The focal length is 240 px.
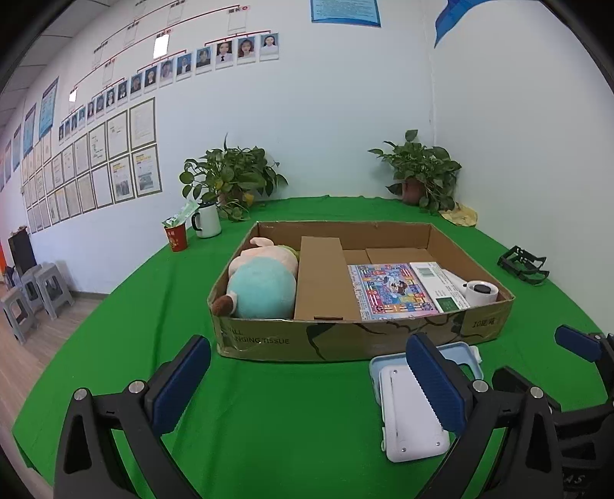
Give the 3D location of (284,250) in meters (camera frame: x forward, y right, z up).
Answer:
(0.383, -0.037, -0.001)

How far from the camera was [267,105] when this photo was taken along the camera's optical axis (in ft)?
3.467

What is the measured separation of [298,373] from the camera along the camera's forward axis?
26.1cm

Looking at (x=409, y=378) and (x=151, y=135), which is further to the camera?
(x=151, y=135)

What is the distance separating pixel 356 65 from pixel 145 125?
1.254 m

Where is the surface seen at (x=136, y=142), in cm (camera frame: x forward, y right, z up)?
(109.6, -106.2, 69.6)

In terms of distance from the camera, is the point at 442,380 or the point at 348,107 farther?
the point at 348,107

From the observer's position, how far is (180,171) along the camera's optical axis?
3.911ft

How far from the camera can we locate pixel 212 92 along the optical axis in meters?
1.012

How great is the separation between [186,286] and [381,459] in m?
0.470

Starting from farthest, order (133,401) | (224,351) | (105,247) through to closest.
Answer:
(105,247) → (224,351) → (133,401)

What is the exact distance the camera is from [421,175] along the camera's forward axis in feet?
3.098

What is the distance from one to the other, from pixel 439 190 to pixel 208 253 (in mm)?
968

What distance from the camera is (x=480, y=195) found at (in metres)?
0.761

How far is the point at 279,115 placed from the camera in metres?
1.079

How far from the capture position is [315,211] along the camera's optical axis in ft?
3.201

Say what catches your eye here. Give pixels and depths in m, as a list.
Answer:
- shallow cardboard box (269,340): 0.260 m
- white roll (480,291): 0.292 m
- red cup (177,238): 0.637 m
- cardboard divider (322,279): 0.337 m
- colourful book (391,287): 0.361 m
- white mug (206,220): 0.722 m

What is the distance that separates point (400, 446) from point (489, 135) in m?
0.989
